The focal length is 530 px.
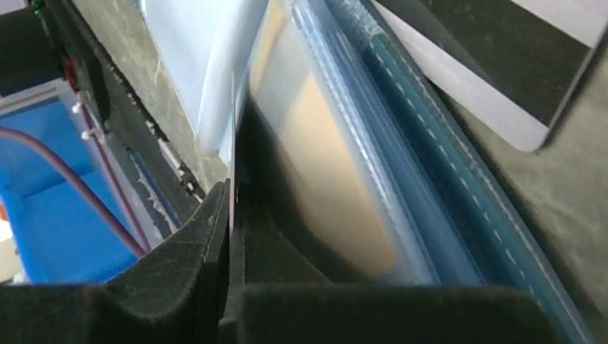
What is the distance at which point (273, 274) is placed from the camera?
8.4 cm

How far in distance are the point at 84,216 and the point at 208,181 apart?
412mm

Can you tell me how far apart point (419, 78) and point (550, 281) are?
3.5cm

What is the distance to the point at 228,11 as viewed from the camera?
0.113m

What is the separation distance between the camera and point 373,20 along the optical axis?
8.8cm

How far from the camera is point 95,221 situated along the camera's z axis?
578mm

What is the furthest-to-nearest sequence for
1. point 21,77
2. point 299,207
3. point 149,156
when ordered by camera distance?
1. point 21,77
2. point 149,156
3. point 299,207

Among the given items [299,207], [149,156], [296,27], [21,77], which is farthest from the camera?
[21,77]

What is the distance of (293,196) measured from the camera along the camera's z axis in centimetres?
12.1

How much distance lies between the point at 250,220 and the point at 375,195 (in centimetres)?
3.2

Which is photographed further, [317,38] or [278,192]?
[278,192]

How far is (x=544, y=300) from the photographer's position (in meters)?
0.082

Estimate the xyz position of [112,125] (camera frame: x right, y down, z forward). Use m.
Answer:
(-0.143, -0.034, 0.380)

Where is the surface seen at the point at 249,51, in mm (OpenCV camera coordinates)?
(-13, -28, 120)

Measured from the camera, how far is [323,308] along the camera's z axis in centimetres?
3.3

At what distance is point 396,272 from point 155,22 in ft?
0.396

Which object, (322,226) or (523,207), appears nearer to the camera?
(523,207)

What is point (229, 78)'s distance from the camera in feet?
0.429

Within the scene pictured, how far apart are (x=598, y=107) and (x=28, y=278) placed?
567 millimetres

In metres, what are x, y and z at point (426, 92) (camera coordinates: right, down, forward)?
(0.019, -0.013, 0.085)

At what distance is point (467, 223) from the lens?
86 mm

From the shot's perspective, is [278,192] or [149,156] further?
[149,156]
